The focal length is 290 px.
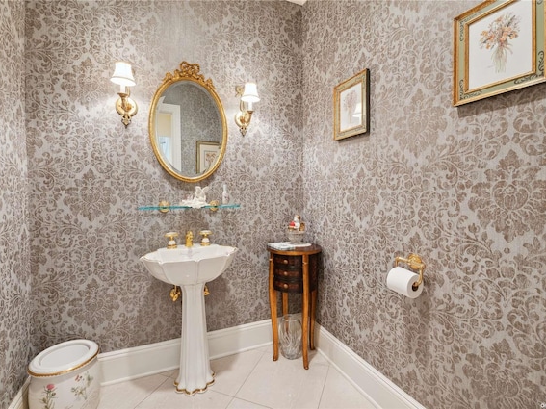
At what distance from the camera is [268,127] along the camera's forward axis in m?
2.45

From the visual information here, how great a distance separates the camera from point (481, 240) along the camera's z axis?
1207mm

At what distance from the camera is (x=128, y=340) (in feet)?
6.72

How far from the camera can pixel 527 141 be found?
1056 millimetres

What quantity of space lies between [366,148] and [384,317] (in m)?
1.03

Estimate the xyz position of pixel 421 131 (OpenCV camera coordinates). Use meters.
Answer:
(0.74, -0.37, 1.45)

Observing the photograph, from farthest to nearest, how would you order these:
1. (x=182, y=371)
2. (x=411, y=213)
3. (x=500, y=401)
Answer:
(x=182, y=371) > (x=411, y=213) > (x=500, y=401)

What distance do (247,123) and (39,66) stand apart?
1410mm

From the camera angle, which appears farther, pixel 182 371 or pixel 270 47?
pixel 270 47

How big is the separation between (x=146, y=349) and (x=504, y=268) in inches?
87.0

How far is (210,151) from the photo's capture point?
7.37 ft

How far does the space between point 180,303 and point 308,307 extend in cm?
98

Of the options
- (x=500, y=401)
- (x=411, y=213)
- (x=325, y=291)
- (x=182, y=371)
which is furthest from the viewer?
(x=325, y=291)

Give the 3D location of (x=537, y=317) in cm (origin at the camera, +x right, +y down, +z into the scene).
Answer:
(94, 40, 104)

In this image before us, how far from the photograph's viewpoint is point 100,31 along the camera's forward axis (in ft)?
6.33

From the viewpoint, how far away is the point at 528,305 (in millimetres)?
1069

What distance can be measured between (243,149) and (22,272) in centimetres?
167

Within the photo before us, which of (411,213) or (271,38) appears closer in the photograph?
(411,213)

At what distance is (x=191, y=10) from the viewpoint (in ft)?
7.10

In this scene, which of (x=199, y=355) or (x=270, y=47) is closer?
(x=199, y=355)

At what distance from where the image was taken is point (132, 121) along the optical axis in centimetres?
202

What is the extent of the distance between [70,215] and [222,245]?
1061mm

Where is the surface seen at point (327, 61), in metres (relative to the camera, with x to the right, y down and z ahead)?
(0.42, -1.09, 2.20)
